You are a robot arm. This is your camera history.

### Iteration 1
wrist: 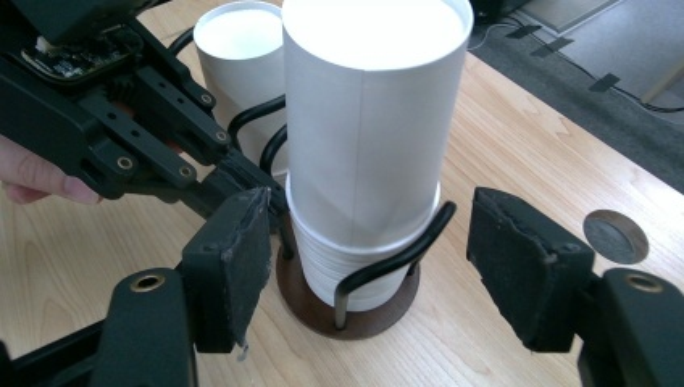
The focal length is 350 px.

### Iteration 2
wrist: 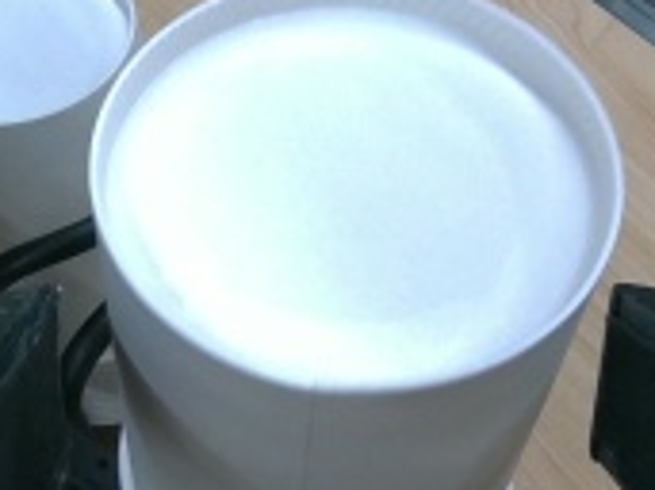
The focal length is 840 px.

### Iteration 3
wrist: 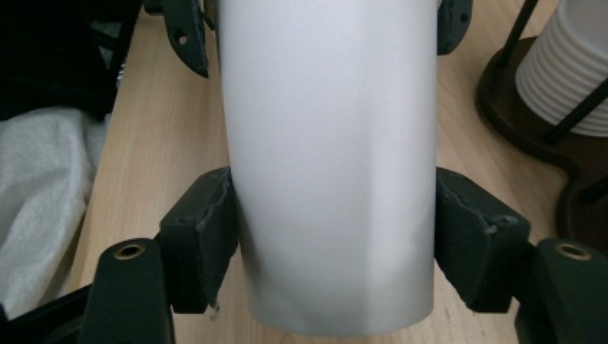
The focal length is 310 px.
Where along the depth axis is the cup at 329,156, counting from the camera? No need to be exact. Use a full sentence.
Relative to the camera, the cup at 329,156 sits at a depth of 70 mm.
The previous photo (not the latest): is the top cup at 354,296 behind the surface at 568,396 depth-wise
no
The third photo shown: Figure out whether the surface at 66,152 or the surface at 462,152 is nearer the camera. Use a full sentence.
Checking the surface at 462,152 against the surface at 66,152, the one with less depth is the surface at 462,152.
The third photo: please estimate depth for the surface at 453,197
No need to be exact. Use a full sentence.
The surface at 453,197 has a depth from the camera of 79 mm.
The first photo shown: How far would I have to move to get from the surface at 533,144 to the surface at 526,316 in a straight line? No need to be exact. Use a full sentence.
In the real scene, the surface at 533,144 and the surface at 526,316 are separated by 310 mm, point to point.
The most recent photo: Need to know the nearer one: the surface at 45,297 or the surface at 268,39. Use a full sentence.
Of the surface at 45,297 and the surface at 268,39, the lower depth value goes to the surface at 268,39.
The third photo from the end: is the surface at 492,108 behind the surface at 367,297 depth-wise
yes
